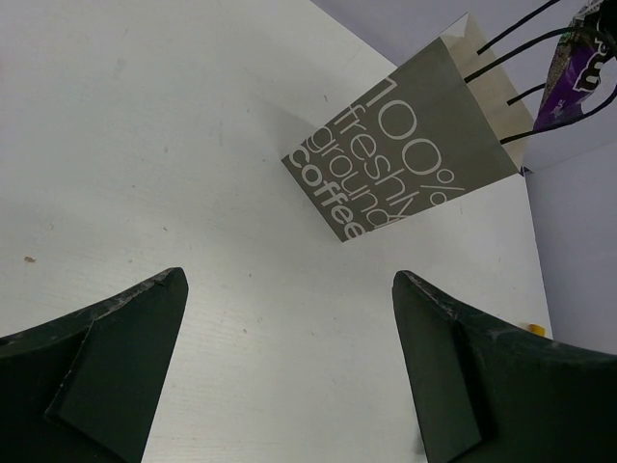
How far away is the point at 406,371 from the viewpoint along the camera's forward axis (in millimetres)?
474

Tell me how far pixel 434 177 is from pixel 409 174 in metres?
0.024

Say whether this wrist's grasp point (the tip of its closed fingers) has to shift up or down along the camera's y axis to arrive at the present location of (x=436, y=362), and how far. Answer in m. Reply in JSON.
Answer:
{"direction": "down", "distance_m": 0.017}

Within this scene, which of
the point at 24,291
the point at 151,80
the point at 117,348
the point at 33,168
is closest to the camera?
the point at 117,348

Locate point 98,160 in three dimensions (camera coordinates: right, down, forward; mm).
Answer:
(-177, -65, 329)

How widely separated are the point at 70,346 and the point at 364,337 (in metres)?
0.403

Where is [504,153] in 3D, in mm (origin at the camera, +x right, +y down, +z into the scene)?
(161, -64, 296)

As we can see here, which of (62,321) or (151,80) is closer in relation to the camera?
(62,321)

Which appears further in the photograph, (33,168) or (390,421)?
(390,421)

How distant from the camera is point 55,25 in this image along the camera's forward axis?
34.0 cm

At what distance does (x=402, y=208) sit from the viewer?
386 mm

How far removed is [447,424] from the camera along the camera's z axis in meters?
0.093

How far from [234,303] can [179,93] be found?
226 millimetres

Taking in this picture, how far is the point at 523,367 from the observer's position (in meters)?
0.061

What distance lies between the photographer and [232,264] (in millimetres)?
377

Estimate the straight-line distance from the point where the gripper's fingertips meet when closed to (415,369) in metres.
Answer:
0.057

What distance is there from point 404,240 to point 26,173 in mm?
446

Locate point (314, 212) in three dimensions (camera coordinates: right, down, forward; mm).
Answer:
(16, -27, 456)

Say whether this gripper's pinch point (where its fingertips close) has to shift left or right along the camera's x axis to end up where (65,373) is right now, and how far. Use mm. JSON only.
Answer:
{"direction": "left", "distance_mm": 43}

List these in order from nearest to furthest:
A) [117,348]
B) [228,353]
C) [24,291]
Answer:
[117,348] → [24,291] → [228,353]

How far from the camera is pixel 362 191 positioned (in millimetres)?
402

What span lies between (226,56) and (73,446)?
0.449 metres

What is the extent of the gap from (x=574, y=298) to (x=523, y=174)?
0.302 meters

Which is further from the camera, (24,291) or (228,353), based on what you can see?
(228,353)

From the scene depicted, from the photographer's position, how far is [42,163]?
30.3cm

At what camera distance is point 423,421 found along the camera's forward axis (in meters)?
0.112

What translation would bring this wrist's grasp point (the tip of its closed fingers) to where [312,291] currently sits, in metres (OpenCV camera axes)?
(0.018, 0.047, 0.275)
